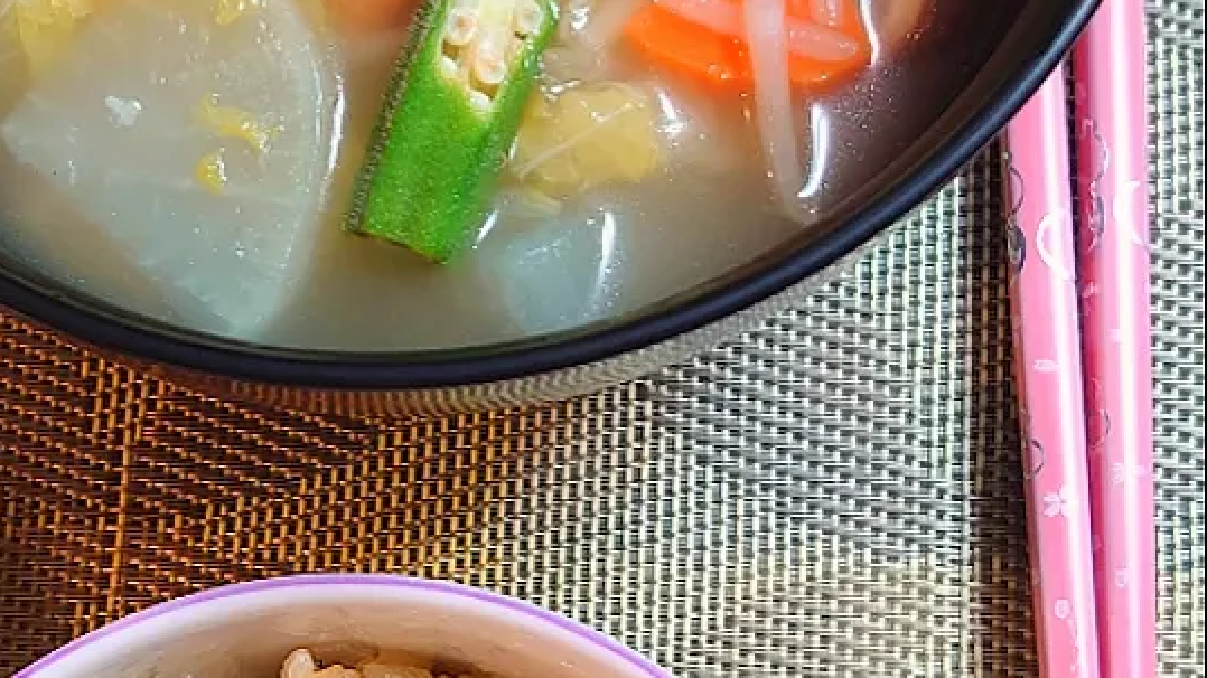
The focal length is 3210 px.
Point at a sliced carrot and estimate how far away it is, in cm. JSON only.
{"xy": [733, 48], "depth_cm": 31.1}
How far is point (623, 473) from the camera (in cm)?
33.5
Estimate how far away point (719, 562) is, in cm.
33.6
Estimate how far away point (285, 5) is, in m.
0.31
